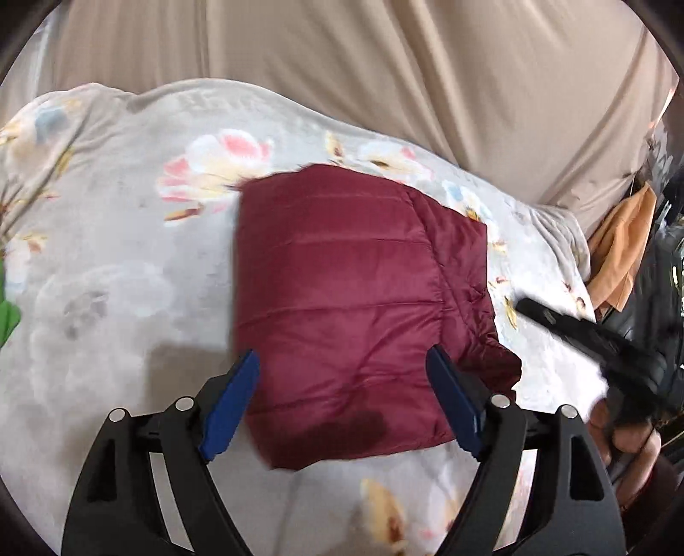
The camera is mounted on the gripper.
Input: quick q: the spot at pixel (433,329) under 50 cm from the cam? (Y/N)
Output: Y
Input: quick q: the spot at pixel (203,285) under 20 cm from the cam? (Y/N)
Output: N
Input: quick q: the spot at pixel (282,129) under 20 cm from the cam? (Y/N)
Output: N
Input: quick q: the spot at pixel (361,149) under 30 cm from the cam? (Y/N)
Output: N
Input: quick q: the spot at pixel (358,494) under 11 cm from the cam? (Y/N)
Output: N
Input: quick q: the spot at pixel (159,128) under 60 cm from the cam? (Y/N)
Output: Y
